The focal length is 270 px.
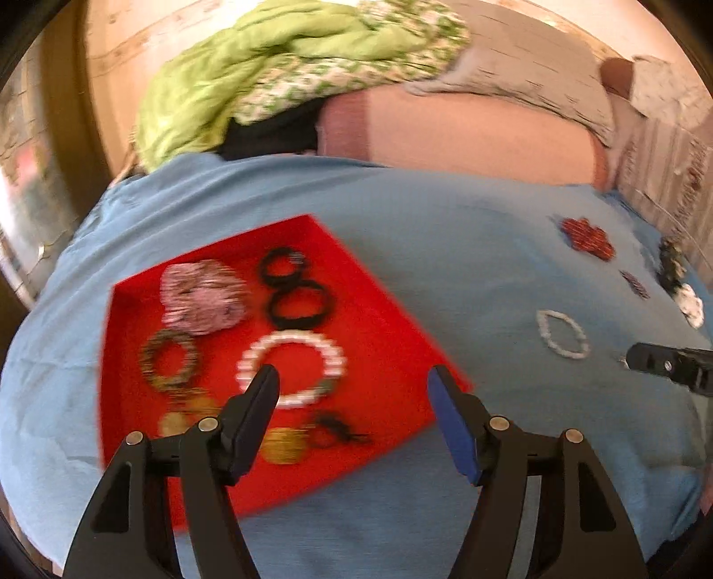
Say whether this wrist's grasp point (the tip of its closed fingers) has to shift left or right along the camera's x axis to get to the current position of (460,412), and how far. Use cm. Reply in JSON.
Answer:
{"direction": "right", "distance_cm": 3.5}

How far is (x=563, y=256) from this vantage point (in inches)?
11.60

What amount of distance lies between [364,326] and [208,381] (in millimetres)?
131

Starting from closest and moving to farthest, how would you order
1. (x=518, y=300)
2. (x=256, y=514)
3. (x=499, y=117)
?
(x=256, y=514), (x=518, y=300), (x=499, y=117)

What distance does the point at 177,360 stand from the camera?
18.7 centimetres

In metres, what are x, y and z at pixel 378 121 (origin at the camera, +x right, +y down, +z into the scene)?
(0.048, -0.362, 0.479)

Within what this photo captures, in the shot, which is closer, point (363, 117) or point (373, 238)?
point (373, 238)

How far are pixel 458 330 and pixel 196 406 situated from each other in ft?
0.704

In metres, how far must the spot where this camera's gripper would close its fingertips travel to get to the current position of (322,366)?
0.069

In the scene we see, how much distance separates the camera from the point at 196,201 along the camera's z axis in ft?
1.221

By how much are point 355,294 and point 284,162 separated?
36.1 centimetres

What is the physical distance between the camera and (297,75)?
43.1 centimetres

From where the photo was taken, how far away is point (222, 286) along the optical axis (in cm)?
20.8

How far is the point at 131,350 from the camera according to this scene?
0.188 m

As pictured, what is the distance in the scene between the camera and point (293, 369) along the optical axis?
0.191m

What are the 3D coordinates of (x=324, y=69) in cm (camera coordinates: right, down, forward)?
(-6.3, -47.3, 41.8)

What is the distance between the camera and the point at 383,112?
0.468 meters

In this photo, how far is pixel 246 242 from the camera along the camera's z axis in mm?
267

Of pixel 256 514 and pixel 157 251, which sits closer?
pixel 256 514

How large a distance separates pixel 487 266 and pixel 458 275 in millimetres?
44

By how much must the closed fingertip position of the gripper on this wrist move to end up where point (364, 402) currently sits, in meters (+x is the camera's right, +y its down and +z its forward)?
(0.007, 0.036, 0.044)

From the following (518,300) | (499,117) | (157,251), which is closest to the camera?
(518,300)

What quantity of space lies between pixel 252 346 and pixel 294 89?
52.7cm

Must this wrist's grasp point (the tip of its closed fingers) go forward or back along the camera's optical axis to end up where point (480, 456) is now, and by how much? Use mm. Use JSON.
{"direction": "back", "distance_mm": 68}

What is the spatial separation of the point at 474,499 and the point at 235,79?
0.753 meters

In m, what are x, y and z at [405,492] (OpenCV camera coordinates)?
(0.030, 0.116, 0.132)

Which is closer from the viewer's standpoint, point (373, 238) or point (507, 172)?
point (373, 238)
